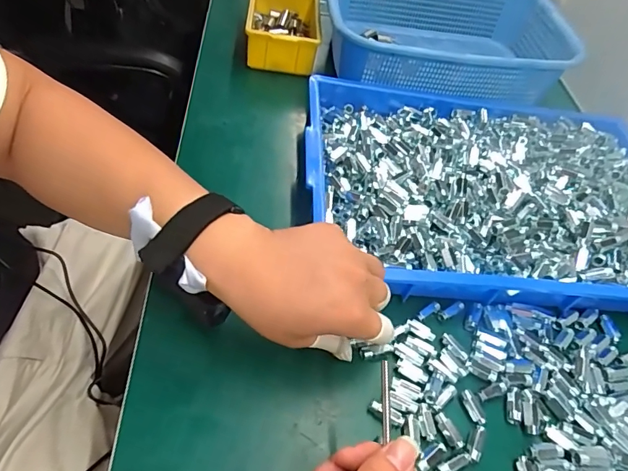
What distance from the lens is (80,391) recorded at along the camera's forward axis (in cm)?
46.3

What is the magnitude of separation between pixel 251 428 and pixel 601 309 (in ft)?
1.173

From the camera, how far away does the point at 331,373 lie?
1.144 feet

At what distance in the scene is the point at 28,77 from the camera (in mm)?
325

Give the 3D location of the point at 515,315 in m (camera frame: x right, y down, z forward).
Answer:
(0.190, 0.077, 0.413)

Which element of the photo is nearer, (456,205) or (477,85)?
(456,205)

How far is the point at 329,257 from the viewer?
0.298 meters

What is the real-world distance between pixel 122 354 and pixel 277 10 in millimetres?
539

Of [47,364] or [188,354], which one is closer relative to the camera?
[188,354]

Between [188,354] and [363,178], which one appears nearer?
[188,354]

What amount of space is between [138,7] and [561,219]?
855mm

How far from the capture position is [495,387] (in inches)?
14.21

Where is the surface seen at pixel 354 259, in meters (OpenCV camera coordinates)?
(0.028, 0.017, 0.301)

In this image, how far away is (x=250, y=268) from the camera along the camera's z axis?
0.956ft

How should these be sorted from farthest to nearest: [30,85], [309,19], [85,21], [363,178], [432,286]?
[85,21] → [309,19] → [363,178] → [432,286] → [30,85]

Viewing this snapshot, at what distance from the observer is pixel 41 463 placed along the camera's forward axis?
0.369 metres

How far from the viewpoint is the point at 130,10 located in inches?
34.26

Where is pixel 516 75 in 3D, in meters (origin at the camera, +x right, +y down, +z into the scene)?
(0.263, -0.207, 0.580)

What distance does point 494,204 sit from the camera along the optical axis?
438 mm

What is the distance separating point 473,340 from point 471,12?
0.568 m

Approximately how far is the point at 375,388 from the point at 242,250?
158 mm

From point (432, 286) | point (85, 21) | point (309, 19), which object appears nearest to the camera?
point (432, 286)

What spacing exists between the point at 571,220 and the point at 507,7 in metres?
0.423
